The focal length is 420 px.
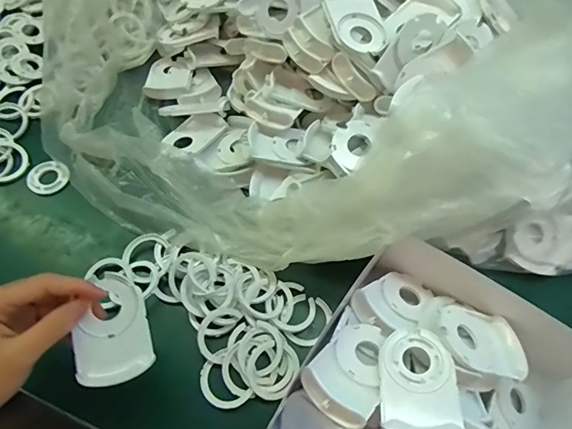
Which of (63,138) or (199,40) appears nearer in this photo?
(63,138)

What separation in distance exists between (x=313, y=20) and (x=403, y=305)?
31.7 centimetres

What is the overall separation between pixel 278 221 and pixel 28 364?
0.239 metres

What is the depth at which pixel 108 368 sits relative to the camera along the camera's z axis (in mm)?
328

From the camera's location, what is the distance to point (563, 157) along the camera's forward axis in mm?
369

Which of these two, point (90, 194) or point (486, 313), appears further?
point (90, 194)

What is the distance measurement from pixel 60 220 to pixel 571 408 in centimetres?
52.3

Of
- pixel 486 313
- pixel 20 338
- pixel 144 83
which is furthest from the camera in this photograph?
pixel 144 83

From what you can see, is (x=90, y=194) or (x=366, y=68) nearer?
(x=366, y=68)

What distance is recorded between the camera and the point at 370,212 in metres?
0.382

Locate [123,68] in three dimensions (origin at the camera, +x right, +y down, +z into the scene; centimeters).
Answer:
(-21.5, -19.3, 56.3)

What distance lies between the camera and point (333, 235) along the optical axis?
1.258 feet

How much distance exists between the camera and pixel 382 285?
401mm

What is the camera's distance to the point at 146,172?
0.465 metres

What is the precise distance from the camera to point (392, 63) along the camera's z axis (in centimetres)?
42.9

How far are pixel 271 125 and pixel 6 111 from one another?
33.2cm

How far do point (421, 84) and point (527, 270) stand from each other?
0.783 feet

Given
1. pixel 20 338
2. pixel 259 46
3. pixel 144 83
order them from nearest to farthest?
pixel 20 338, pixel 259 46, pixel 144 83

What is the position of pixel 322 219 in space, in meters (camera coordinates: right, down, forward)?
(0.033, 0.005, 0.384)

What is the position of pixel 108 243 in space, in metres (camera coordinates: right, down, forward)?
(-0.187, 0.030, 0.446)

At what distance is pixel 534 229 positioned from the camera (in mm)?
451

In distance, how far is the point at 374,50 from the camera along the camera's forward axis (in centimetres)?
42.7

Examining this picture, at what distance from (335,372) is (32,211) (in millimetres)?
365
